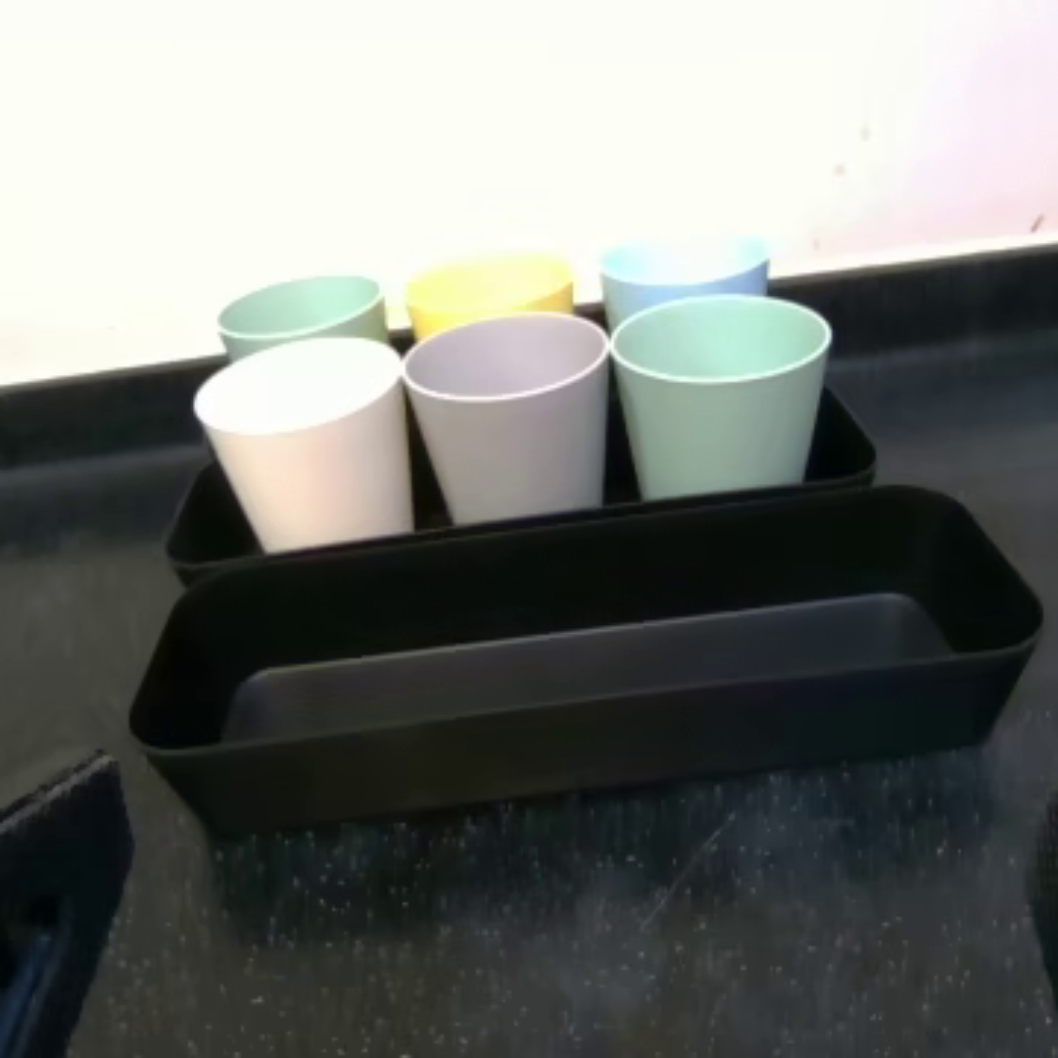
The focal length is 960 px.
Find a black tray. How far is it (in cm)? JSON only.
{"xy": [794, 630], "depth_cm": 33.8}
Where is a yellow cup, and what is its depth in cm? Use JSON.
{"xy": [506, 283], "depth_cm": 46.4}
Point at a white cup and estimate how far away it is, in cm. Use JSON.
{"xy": [271, 386], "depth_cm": 37.7}
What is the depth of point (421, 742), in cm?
26.1
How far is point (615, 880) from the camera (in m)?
0.262
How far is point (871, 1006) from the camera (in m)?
0.224
